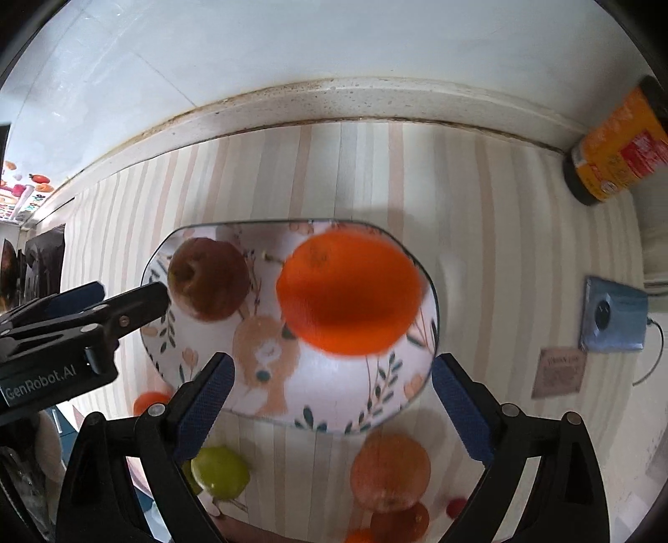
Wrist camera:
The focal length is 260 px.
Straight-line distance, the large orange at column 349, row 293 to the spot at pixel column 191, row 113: 25.0 centimetres.
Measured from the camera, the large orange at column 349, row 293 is 12.3 centimetres away.
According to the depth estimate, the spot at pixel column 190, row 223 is 23.4 centimetres from the camera.
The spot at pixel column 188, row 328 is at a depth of 22.0 centimetres.
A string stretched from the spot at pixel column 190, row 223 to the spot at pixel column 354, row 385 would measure 22.1 centimetres.
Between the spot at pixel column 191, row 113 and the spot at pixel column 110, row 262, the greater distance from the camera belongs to the spot at pixel column 110, row 262.
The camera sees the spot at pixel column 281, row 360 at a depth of 20.1 centimetres.
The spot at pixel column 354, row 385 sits 18.8 centimetres from the camera.
